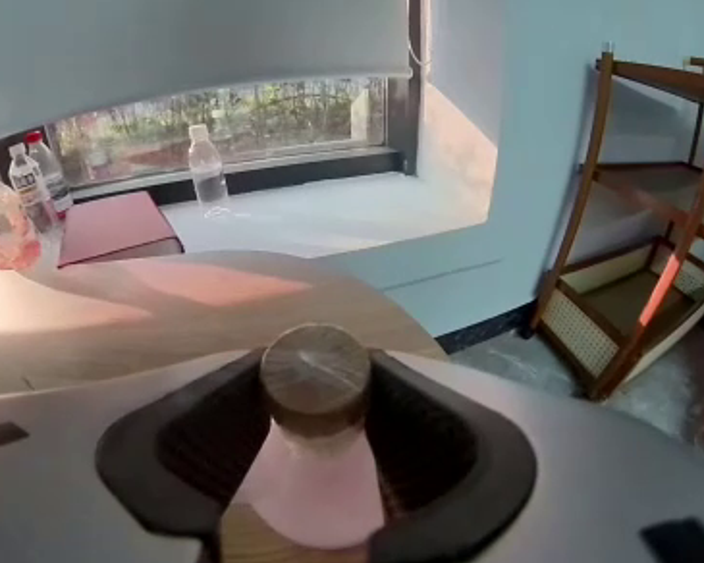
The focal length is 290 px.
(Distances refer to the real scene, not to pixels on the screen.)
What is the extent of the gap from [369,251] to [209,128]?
519mm

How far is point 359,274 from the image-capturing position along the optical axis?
46.5cm

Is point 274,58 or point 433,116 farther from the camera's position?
point 433,116

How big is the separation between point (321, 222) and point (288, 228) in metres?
0.059

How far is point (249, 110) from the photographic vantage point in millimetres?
608

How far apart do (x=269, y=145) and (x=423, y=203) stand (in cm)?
43.0

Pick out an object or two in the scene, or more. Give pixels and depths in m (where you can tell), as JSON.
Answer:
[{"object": "round wooden lid", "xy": [317, 378], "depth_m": 0.098}, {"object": "pink container", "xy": [313, 465]}, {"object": "wooden shelf", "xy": [672, 211]}]

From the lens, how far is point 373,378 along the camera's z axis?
102 millimetres

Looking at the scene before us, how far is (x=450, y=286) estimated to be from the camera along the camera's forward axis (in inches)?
22.68

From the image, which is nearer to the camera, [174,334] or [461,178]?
[174,334]

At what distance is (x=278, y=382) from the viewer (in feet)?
0.316

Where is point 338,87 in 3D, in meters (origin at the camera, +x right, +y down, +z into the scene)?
(-0.025, -0.485, 0.626)

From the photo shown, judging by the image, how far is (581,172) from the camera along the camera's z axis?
534mm

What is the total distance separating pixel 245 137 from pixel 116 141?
33.8 cm

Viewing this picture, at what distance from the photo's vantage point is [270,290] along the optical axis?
0.261 metres

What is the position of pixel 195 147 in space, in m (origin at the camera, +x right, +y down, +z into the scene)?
(-0.285, -0.235, 0.441)

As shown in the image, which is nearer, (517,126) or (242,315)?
(242,315)

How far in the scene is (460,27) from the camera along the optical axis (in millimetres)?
368
